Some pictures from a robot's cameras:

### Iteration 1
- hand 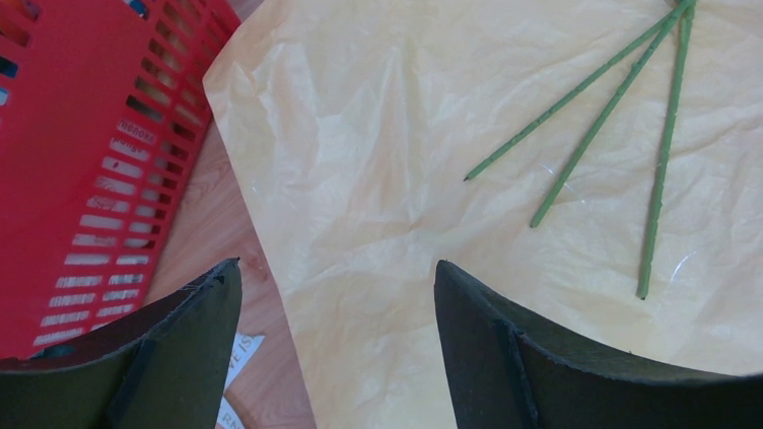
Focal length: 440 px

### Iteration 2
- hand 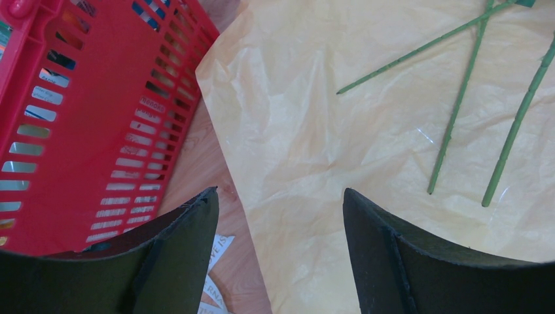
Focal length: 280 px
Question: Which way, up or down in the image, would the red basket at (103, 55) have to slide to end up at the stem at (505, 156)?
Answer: down

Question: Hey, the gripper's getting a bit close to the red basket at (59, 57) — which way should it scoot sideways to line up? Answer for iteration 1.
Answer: left

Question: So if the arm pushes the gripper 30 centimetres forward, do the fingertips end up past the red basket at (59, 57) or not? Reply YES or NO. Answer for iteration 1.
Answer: YES

